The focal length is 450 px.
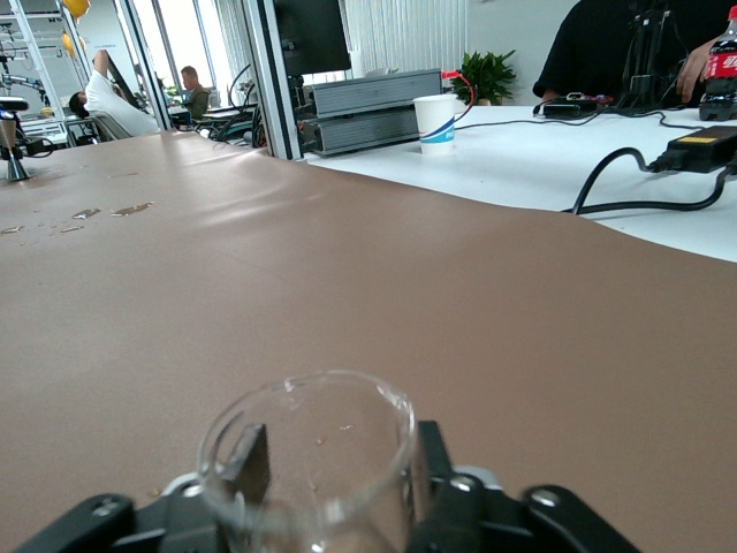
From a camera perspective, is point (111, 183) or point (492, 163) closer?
point (492, 163)

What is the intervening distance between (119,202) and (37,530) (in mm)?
564

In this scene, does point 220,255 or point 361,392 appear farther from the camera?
point 220,255

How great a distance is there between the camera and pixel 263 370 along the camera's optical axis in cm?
22.4

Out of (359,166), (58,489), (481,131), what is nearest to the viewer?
(58,489)

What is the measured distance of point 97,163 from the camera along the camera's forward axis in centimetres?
107.2

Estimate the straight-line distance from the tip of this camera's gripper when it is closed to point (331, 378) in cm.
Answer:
4.7

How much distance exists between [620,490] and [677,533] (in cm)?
1.7

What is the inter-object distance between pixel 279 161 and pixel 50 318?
491 mm

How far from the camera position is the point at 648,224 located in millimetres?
353

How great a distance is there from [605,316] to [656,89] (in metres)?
0.845

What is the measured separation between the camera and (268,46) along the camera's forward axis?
2.094ft

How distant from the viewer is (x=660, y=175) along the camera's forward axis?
464mm

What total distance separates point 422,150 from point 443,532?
0.694 m

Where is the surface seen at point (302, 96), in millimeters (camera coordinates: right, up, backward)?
(-128, 338, -825)

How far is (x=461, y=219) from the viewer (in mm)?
386

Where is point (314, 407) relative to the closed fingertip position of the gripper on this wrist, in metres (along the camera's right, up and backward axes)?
(-0.013, 0.004, -0.027)

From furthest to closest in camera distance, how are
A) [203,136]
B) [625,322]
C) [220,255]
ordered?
[203,136] > [220,255] > [625,322]

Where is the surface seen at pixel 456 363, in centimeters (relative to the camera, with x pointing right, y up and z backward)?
(4.0, -4.0, -21.1)

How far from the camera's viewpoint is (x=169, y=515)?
0.104 m

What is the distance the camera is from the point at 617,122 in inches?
30.52

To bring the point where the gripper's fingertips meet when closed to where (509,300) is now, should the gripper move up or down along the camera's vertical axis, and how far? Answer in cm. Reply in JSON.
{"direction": "up", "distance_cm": 4.7}

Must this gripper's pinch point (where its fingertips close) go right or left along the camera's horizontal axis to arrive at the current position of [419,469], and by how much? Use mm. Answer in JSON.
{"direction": "right", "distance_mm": 27}

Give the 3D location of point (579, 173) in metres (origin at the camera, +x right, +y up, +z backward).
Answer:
(0.243, 0.122, -0.515)

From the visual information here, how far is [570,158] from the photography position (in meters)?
0.588

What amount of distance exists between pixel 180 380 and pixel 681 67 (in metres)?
1.007
